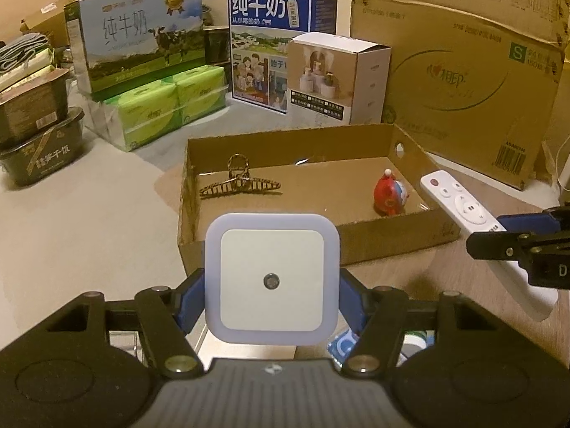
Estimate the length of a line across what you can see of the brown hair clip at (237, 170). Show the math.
Physical size ≈ 5.6 cm
Opposite edges: (236, 153), (240, 192)
Apparent size = √((240 - 236)² + (192 - 153)²) = 39 px
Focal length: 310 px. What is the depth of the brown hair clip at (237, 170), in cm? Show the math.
Distance from the camera = focal length · physical size / apparent size = 310 · 5.6 / 39 = 44.5 cm
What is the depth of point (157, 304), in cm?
8.7
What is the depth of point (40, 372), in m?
0.045
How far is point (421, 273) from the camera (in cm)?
32.1
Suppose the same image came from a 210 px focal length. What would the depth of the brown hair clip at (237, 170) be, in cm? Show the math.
Distance from the camera = focal length · physical size / apparent size = 210 · 5.6 / 39 = 30.2 cm
